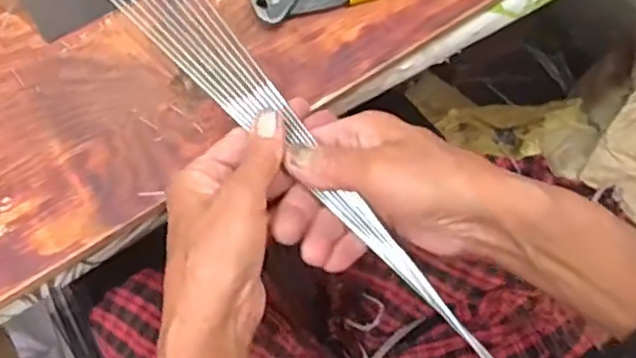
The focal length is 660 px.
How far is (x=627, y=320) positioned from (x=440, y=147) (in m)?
0.135

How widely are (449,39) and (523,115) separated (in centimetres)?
61.8

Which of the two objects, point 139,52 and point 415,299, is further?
point 415,299

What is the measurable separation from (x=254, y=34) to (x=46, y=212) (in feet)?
0.575

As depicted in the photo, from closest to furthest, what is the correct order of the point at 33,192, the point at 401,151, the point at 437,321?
the point at 401,151 < the point at 33,192 < the point at 437,321

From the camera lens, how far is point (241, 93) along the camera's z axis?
397 millimetres

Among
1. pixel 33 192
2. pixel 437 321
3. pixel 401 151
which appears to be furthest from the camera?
pixel 437 321

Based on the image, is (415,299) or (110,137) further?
(415,299)

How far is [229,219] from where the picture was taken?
0.345 meters

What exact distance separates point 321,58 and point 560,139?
61.9 centimetres

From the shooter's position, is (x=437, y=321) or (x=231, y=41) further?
(x=437, y=321)

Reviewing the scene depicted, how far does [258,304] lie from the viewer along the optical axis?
365 mm

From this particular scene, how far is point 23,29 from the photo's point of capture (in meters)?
0.441

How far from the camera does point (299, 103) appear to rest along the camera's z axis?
0.404 m

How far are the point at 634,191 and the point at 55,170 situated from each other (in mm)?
713

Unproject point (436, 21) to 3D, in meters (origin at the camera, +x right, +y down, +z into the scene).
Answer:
(0.079, -0.106, 0.444)

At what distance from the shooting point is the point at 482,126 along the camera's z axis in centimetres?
109.6

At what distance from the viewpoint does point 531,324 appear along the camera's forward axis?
0.507 metres

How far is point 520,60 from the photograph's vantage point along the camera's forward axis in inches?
48.43

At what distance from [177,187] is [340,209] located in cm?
9.4

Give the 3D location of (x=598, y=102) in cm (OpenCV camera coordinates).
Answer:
(48.5, -13.3, 115.0)

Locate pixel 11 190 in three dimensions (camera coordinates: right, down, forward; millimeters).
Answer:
(-189, 7, 408)

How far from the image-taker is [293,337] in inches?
21.55
